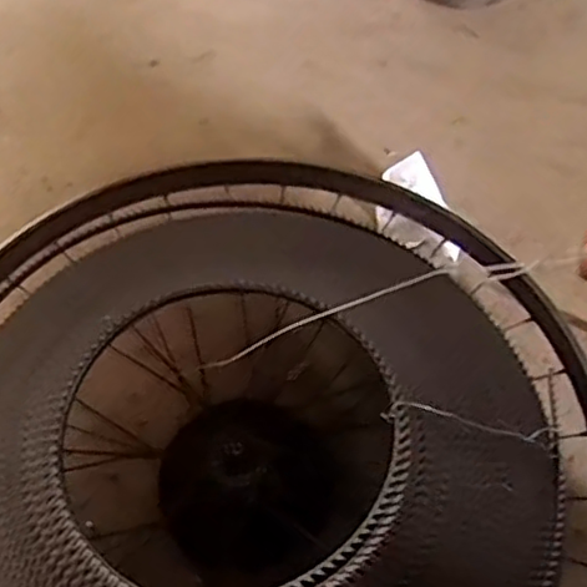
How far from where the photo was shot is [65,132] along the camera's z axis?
2.978 feet

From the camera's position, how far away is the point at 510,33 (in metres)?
0.959

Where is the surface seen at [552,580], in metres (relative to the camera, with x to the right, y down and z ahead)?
(0.209, 0.231, 0.594)

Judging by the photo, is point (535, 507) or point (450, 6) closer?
point (535, 507)

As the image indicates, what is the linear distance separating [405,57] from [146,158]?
12.54 inches

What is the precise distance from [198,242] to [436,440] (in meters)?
0.299

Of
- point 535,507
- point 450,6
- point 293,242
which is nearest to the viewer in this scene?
point 535,507

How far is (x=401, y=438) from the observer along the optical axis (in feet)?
1.750

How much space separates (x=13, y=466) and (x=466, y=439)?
1.089 ft

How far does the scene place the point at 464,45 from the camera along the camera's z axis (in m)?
0.946

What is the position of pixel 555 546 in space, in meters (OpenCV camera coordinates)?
(0.211, 0.204, 0.597)

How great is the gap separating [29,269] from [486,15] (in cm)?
61.3

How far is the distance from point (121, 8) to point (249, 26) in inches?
6.24

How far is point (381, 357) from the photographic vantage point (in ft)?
1.843

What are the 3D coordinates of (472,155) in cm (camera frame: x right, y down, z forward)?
(19.8, -14.7, 87.5)

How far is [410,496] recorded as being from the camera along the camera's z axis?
51.7 centimetres

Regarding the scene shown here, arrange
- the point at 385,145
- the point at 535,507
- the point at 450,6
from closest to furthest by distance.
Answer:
the point at 535,507, the point at 385,145, the point at 450,6

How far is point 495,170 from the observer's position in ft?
2.845

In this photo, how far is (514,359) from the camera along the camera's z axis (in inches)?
26.79

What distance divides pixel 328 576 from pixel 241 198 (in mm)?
426

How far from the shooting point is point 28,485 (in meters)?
0.531

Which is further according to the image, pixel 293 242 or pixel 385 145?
pixel 385 145
